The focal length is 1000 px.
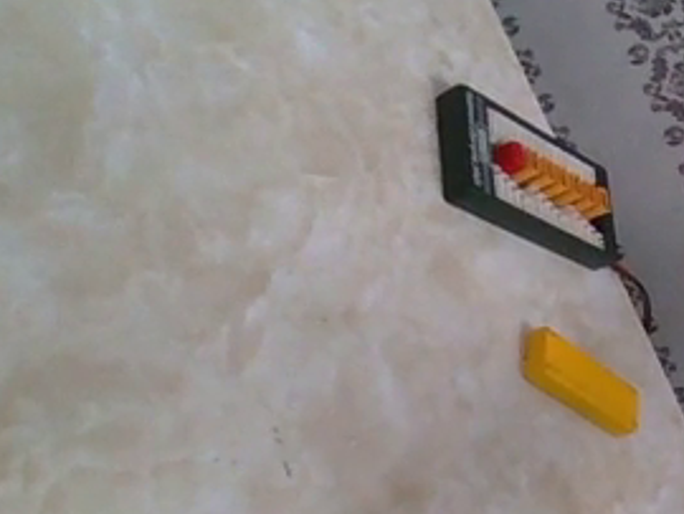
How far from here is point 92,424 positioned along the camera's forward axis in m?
0.35

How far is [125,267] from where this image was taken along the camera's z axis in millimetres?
388

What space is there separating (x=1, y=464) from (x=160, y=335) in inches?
3.12

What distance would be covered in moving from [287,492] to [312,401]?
0.141ft

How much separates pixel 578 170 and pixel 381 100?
14.7 cm

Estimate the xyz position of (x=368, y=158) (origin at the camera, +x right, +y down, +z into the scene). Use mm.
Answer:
(14, -48, 507)

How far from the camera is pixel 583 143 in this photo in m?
0.71

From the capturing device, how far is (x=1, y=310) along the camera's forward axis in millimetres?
349

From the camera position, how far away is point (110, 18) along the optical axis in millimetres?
426

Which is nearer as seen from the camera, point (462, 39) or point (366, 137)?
point (366, 137)

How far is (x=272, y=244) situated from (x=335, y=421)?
0.08m

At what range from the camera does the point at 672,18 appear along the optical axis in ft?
2.14

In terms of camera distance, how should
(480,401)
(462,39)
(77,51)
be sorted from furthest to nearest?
(462,39) > (480,401) > (77,51)

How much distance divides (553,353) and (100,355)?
263mm

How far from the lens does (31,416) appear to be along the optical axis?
342 millimetres

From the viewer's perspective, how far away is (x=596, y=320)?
0.60 m

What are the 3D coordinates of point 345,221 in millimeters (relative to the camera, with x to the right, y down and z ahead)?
(3, -16, 479)

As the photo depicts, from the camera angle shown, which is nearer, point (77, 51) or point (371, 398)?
point (77, 51)

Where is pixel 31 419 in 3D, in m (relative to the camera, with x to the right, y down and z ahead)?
(-0.100, 0.054, 0.341)

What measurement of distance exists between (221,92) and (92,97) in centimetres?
6.5

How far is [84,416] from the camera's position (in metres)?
0.35

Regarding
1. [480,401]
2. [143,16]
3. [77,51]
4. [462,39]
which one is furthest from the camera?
[462,39]
